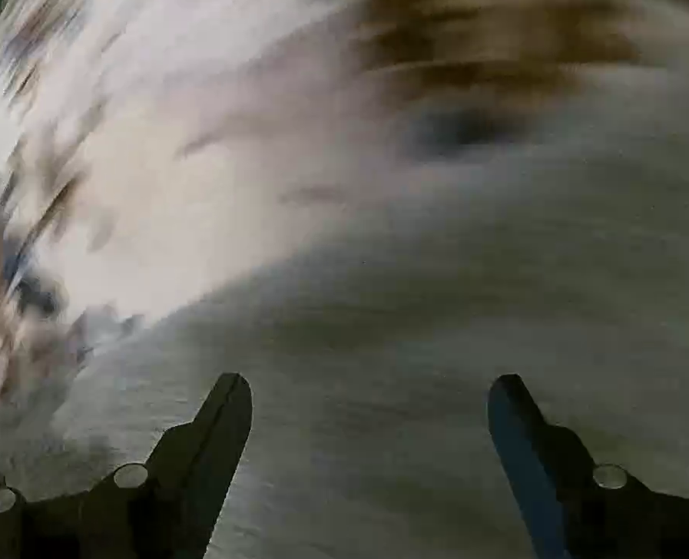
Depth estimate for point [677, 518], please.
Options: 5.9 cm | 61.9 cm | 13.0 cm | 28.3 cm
5.9 cm
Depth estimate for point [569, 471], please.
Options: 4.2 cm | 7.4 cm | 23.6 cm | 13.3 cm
7.4 cm
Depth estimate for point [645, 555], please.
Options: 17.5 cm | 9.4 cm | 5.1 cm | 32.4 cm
5.1 cm
